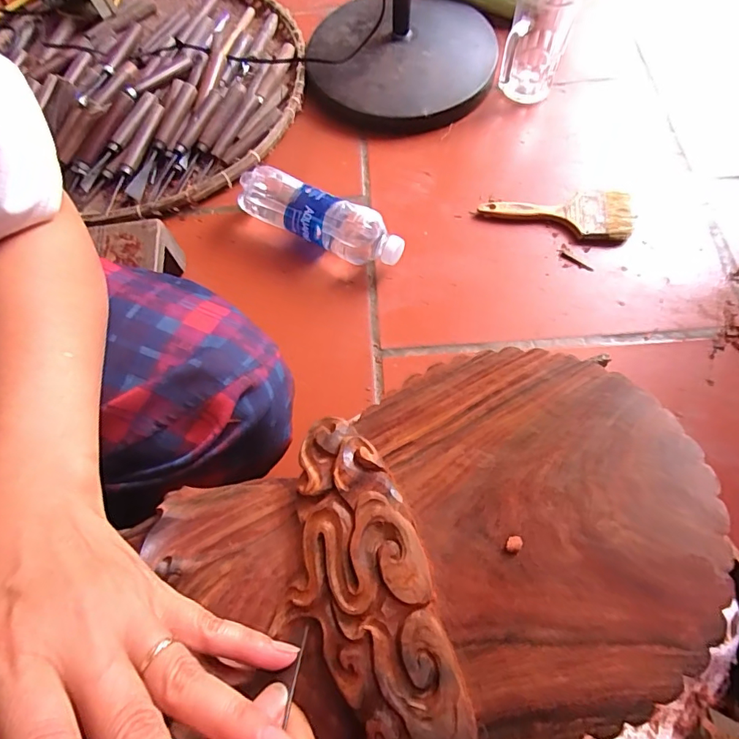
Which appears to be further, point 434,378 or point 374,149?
point 374,149

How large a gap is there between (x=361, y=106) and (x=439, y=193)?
16.4 cm

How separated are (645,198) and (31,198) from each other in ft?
2.037

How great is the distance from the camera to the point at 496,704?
7.27 inches

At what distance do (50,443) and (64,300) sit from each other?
0.098m

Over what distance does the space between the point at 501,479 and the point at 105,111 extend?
72.0 centimetres

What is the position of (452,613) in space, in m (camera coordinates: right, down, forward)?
(0.035, 0.103, 0.202)

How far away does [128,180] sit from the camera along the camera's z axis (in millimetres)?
628

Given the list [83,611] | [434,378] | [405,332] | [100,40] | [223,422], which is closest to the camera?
[83,611]

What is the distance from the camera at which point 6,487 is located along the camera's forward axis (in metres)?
0.211

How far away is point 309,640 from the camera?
0.217m

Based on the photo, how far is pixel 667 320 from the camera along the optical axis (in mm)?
526

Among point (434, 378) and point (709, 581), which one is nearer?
point (709, 581)

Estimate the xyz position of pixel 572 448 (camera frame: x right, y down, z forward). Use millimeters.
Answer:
(95, 37, 226)

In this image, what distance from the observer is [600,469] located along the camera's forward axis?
0.714 ft

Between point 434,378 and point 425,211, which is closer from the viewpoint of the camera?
point 434,378

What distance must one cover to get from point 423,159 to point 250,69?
0.307 metres

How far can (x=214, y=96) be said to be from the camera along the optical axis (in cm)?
65.5

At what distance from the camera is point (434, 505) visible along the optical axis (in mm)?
230

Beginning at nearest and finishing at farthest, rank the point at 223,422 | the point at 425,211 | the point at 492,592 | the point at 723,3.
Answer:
the point at 492,592, the point at 223,422, the point at 425,211, the point at 723,3

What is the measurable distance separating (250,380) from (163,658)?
0.195 m

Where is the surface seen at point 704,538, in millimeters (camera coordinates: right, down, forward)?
(136, 68, 196)

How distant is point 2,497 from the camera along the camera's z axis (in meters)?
0.207
